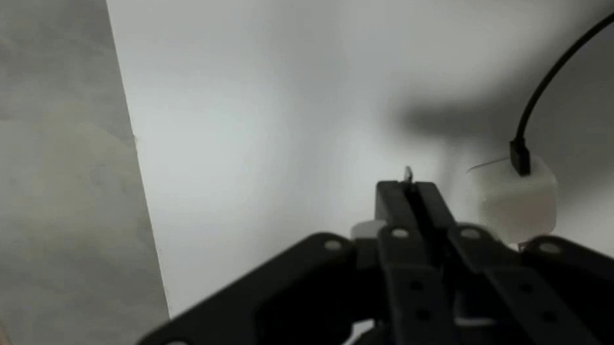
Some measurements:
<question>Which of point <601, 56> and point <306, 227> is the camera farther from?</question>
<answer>point <306, 227></answer>
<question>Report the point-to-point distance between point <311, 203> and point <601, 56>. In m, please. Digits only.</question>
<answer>0.170</answer>
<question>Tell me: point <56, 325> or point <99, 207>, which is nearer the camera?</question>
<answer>point <99, 207></answer>
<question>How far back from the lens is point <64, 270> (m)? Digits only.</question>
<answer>0.297</answer>
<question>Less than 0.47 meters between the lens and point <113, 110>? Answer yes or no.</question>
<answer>yes</answer>
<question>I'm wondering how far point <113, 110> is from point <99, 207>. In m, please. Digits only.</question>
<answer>0.064</answer>
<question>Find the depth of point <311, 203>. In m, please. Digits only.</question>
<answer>0.279</answer>
